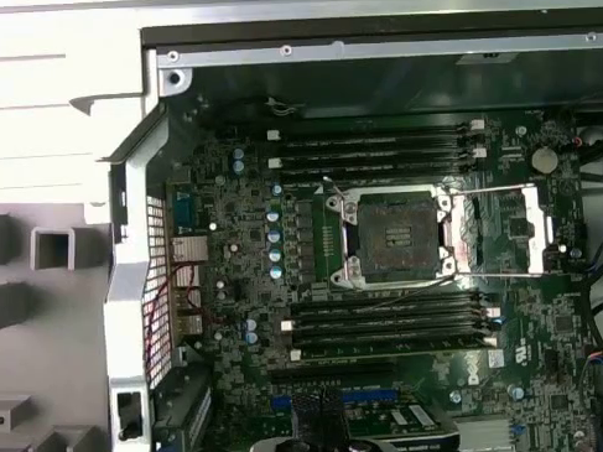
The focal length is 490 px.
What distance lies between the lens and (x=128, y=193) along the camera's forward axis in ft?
0.73

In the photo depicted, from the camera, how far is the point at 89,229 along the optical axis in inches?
14.27

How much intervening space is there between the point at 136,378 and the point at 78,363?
0.19 metres

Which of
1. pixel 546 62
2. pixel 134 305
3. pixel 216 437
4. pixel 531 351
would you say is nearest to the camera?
pixel 134 305

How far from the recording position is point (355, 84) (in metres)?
0.28

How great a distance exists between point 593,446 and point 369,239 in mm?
229

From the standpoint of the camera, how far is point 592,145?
15.25 inches

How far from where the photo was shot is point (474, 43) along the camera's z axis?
0.22 m

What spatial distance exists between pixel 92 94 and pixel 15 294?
216 mm

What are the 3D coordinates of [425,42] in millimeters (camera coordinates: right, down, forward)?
(55, -81, 217)

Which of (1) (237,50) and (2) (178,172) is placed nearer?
(1) (237,50)

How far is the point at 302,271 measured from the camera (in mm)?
360

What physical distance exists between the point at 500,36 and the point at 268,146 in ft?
0.59

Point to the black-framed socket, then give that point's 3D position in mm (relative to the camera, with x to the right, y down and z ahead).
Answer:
(396, 239), at (70, 10, 365)

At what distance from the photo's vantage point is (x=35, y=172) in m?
0.37

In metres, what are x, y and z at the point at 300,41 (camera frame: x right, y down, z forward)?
(-0.001, -0.081, 0.215)

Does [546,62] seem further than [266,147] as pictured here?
No

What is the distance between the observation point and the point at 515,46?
220 millimetres
